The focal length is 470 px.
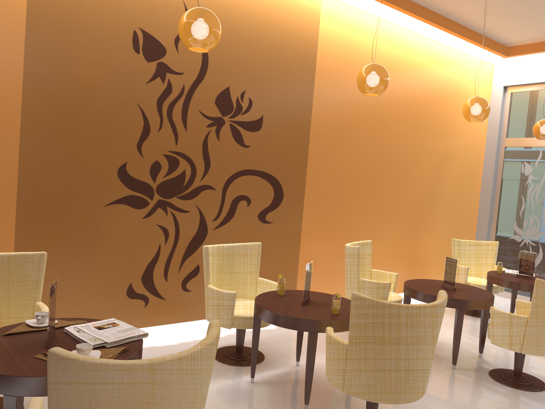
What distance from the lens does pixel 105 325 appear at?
281cm

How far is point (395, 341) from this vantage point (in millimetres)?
2817

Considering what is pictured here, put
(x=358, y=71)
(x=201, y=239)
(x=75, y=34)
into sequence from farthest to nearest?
(x=358, y=71)
(x=201, y=239)
(x=75, y=34)

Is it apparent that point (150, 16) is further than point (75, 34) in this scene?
Yes

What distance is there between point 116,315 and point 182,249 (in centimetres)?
88

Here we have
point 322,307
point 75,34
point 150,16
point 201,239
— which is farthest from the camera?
point 201,239

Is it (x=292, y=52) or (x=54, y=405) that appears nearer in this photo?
(x=54, y=405)

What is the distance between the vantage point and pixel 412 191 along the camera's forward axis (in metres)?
6.99

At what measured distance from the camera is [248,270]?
15.2 ft

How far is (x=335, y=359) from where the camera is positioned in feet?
9.97

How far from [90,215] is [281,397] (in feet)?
7.39

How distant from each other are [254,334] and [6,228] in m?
2.17

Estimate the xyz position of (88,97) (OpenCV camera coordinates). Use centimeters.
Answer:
(-160, -92, 409)

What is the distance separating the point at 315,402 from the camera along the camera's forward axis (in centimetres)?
357

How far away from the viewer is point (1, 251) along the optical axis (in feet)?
12.5

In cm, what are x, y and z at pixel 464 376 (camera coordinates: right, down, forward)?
(177, 158, 433)

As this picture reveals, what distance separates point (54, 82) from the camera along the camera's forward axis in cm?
392

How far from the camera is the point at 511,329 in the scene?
13.3 ft

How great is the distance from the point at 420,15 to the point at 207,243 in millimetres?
3953

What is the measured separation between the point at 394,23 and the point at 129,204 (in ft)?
14.3

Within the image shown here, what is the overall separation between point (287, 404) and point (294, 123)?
316cm

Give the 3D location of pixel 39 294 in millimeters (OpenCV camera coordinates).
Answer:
(-1622, 623, 3279)
